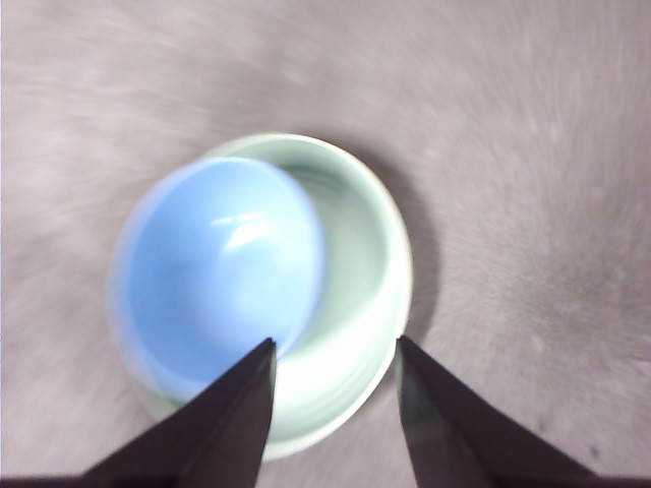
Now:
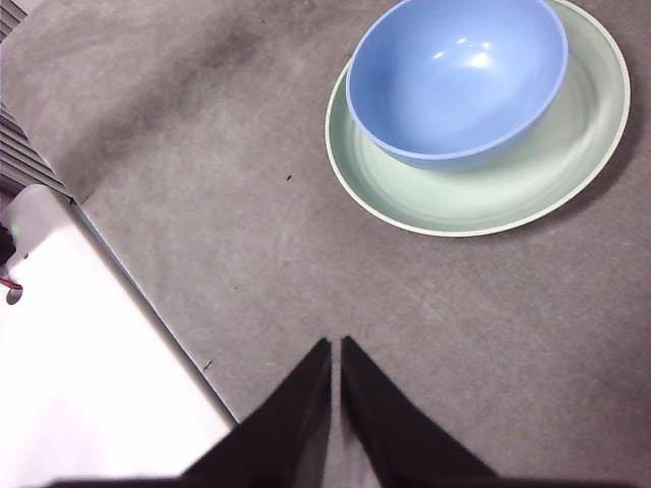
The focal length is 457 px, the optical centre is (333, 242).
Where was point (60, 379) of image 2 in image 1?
out of view
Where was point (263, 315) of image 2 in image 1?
out of view
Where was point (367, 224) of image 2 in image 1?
hidden
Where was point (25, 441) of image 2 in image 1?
out of view
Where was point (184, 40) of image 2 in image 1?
out of view
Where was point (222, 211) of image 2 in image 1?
[64, 456]
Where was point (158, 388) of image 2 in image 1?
out of view
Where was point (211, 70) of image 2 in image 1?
[19, 284]
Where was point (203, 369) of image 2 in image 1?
out of view
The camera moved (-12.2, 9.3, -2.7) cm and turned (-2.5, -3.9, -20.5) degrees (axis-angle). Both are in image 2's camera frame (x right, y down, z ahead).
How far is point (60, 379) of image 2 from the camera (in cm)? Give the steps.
Same point in image 1: out of view, so can't triangulate
Depth ≈ 37.4 cm
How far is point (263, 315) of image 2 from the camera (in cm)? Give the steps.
Same point in image 1: out of view, so can't triangulate
Depth ≈ 33.7 cm
